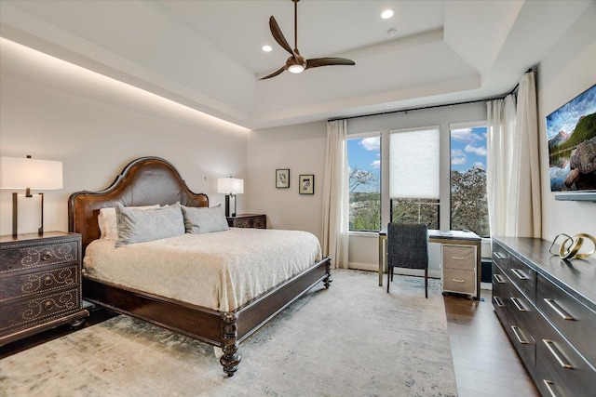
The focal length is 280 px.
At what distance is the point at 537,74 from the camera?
10.3 feet

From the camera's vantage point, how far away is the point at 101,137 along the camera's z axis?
361 centimetres

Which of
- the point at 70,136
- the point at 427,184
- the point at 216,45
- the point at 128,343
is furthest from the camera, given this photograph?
the point at 427,184

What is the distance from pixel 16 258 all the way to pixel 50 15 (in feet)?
7.41

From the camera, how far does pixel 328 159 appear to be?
534 cm

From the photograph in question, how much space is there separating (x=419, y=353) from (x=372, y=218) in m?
3.03

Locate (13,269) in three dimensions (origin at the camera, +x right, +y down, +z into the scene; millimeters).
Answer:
(-2429, 604, 2412)

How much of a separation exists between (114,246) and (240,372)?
1922 mm

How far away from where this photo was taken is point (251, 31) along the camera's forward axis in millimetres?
3580

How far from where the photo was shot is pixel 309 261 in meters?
3.59

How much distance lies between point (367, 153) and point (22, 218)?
488cm

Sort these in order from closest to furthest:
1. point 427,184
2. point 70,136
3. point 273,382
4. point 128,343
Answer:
1. point 273,382
2. point 128,343
3. point 70,136
4. point 427,184

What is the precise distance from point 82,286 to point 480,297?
484cm

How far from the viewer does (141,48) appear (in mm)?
3352

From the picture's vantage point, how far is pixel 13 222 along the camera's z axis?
9.05 ft

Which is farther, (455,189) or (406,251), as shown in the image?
(455,189)

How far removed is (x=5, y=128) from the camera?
9.19 ft

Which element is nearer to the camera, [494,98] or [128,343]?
[128,343]

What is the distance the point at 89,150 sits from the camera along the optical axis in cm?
349

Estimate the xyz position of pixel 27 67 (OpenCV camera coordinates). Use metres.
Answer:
(-2.82, -1.37, 2.94)

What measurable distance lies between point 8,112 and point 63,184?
0.84 m

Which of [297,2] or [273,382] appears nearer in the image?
[273,382]

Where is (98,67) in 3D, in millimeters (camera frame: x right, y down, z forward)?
(-2272, -1493, 3213)
